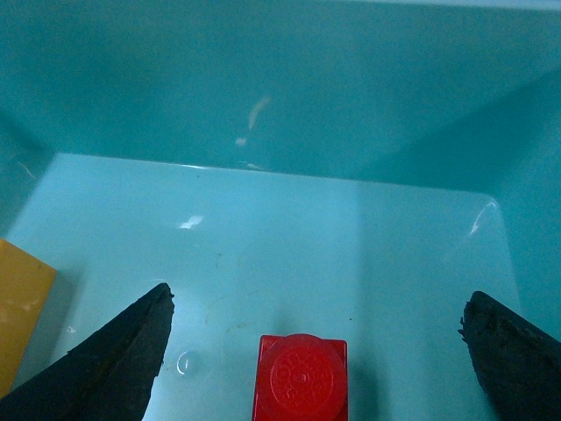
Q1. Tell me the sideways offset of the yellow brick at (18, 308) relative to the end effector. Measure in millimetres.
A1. Looks like 126 mm to the left.

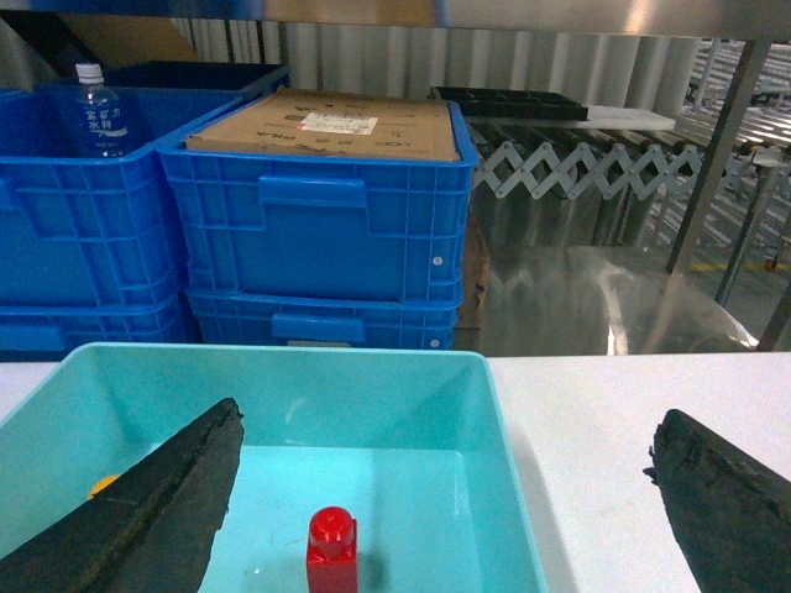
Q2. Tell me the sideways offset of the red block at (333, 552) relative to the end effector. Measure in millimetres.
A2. Looks like 52 mm to the left.

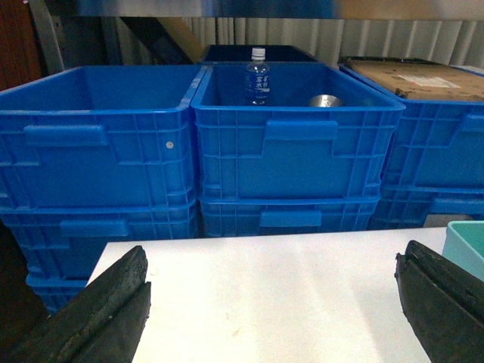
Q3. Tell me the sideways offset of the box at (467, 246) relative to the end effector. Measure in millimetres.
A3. Looks like 235 mm to the right.

